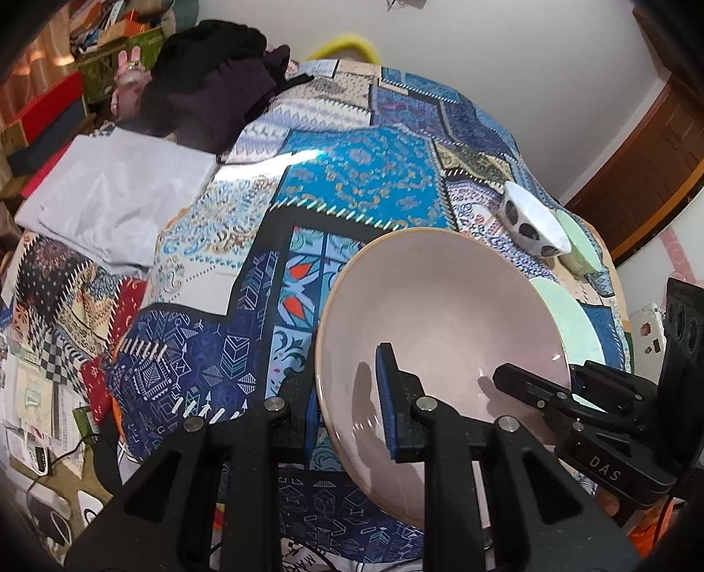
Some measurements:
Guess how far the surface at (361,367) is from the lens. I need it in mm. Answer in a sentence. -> The camera sees the surface at (361,367) at a depth of 133 mm.
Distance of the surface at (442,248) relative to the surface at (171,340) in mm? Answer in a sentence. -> A straight line from the surface at (171,340) to the surface at (442,248) would be 190 mm long.
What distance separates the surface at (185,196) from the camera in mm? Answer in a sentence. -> The camera is separated from the surface at (185,196) by 361 mm.
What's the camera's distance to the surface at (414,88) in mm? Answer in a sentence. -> The surface at (414,88) sits 601 mm from the camera.
